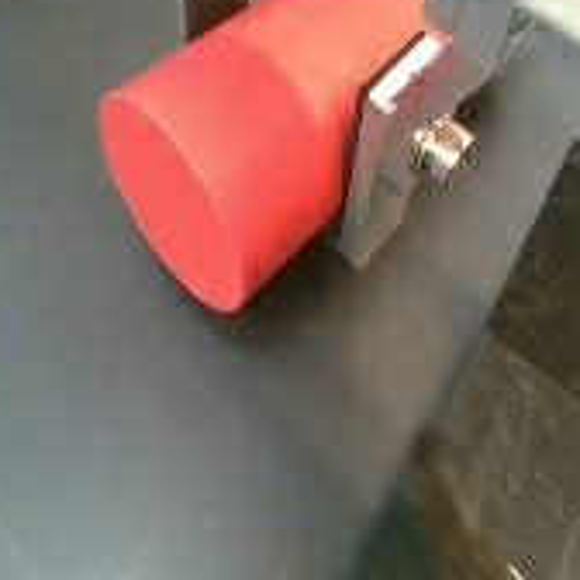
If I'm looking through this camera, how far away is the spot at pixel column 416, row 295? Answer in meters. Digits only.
0.150
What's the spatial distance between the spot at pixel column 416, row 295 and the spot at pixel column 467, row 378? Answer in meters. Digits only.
0.025
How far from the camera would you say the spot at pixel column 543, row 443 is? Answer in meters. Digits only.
0.125
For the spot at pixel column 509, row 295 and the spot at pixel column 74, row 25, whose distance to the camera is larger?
spot at pixel column 74, row 25
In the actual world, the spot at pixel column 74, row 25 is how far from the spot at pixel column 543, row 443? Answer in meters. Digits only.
0.185
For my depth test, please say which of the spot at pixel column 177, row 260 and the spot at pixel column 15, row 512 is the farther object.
spot at pixel column 177, row 260
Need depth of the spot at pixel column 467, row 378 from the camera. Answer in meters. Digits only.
0.132
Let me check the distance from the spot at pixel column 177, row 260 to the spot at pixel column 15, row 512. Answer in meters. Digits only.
0.058
